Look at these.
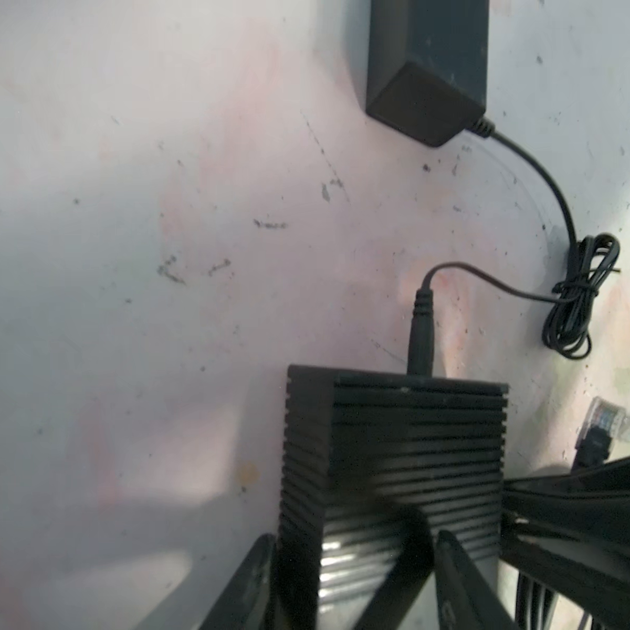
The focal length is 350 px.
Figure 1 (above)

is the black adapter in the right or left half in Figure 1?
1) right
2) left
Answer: 1
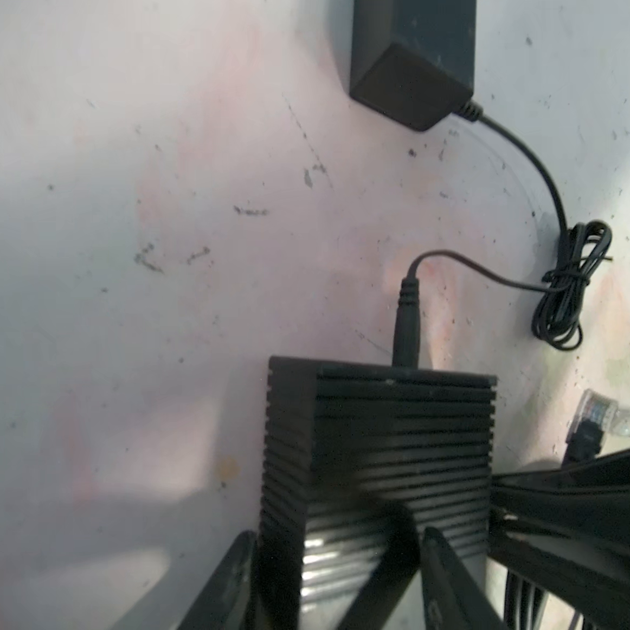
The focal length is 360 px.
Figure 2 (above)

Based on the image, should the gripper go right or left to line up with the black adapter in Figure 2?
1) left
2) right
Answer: 2
